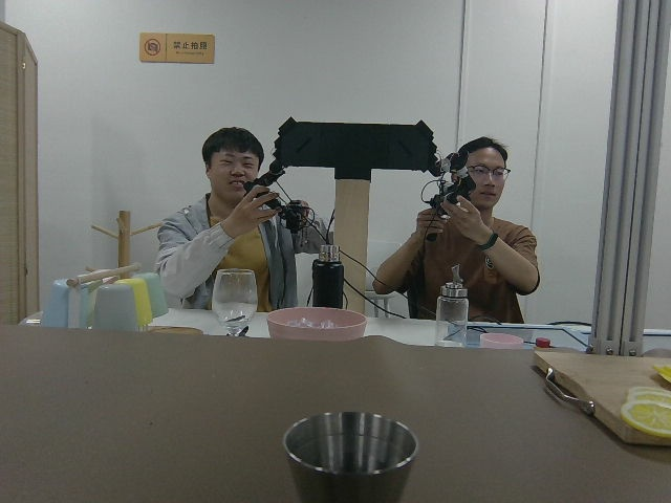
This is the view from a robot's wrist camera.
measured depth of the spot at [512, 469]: 381 millimeters
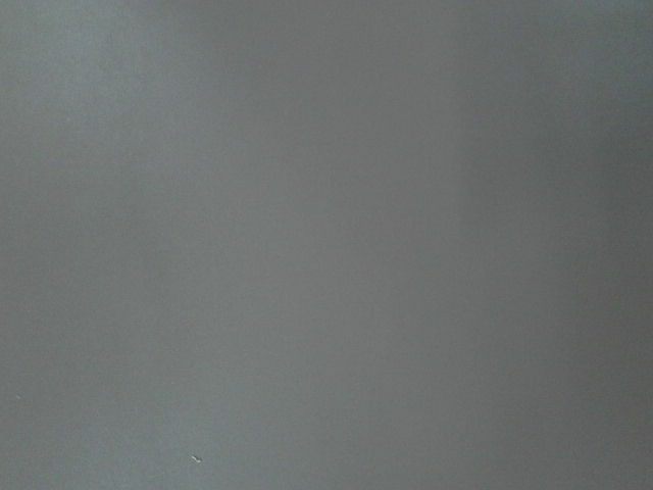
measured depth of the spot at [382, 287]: 336 millimeters
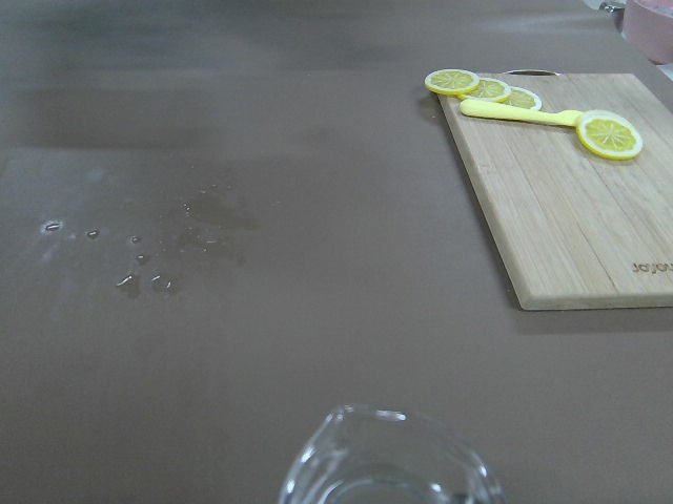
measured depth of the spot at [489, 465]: 268 millimeters
